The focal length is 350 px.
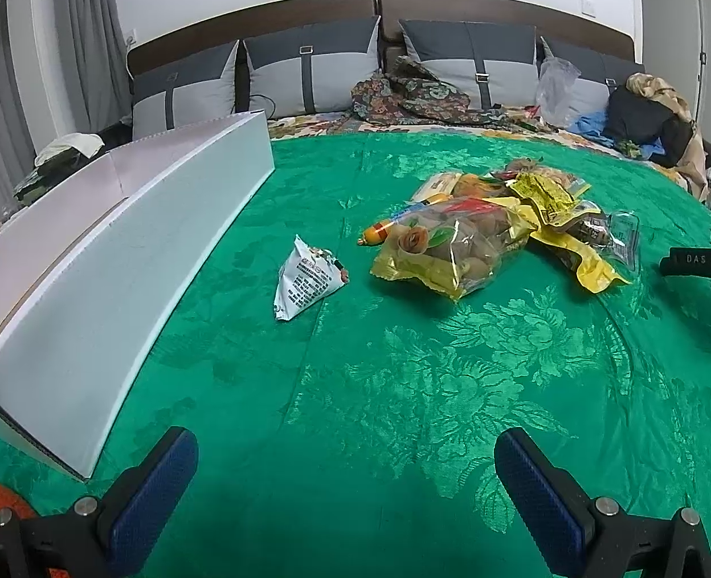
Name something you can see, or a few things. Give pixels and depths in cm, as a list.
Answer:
- green cloth (396, 382): 19.6 cm
- white triangular packet (305, 278): 24.2 cm
- long white box (111, 278): 18.5 cm

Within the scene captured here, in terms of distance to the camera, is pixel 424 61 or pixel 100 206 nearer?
pixel 100 206

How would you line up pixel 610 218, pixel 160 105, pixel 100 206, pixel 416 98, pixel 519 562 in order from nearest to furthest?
1. pixel 519 562
2. pixel 610 218
3. pixel 100 206
4. pixel 416 98
5. pixel 160 105

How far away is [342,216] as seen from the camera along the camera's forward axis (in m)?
0.36

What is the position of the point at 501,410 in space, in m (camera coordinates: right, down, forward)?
(0.081, 0.065, 0.174)

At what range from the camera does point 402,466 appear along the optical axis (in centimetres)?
15.5

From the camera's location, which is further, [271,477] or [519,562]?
[271,477]

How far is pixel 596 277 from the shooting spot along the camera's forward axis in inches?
9.05

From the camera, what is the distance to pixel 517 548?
4.48 inches

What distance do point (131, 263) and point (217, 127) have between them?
331 millimetres

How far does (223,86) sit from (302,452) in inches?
62.17

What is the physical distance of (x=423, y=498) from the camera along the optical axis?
5.53 inches

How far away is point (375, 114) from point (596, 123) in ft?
3.02

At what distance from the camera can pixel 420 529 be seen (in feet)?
0.42

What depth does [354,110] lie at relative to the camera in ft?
3.58

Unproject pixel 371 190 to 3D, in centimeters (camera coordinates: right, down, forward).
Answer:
(2.0, -12.0, 41.6)

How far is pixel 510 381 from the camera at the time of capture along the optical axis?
0.620 ft

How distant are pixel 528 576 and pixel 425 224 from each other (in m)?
0.22
